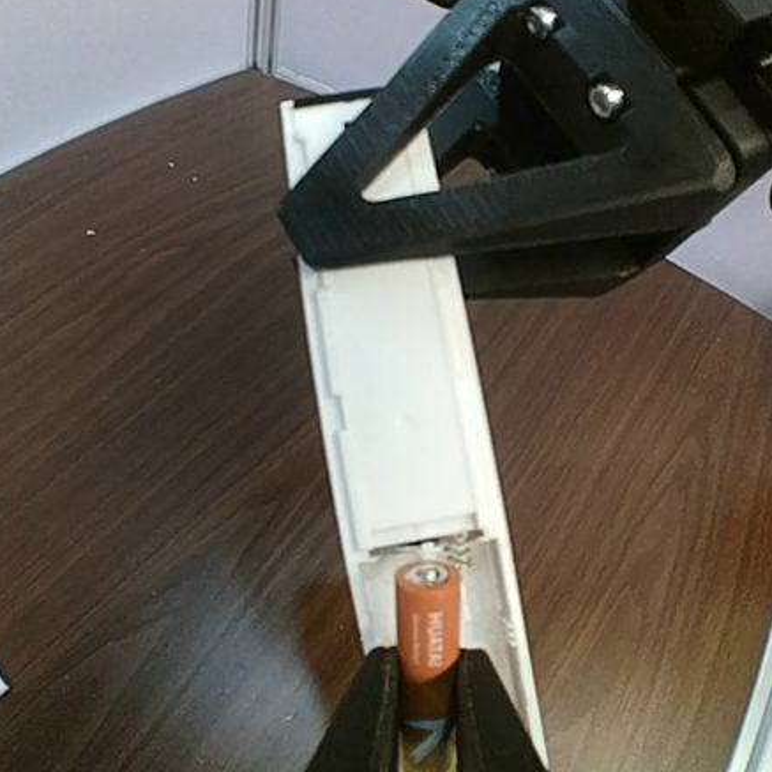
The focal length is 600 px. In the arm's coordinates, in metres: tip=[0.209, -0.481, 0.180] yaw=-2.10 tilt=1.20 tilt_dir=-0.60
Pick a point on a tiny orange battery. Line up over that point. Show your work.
Tiny orange battery: at (428, 587)
Where the gripper would land: (428, 674)
Gap right in the image ≈ -0.003 m
Gap up in the image ≈ 0.007 m
Image right, in the arm's axes = (cos(yaw), sin(yaw)) = (cos(-2.10), sin(-2.10)) = (-0.505, -0.863)
Image up, in the arm's axes = (-sin(yaw), cos(yaw)) = (0.863, -0.505)
Move = gap right × image right + gap up × image up = -0.003 × (-0.505, -0.863) + 0.007 × (0.863, -0.505) = (0.008, -0.001) m
New position = tip + move = (0.209, -0.481) + (0.008, -0.001) = (0.217, -0.482) m
Distance to move = √(0.008² + (-0.001)²) = 0.008 m
Lined up already (within 0.02 m)? 0.008 < 0.02, so yes
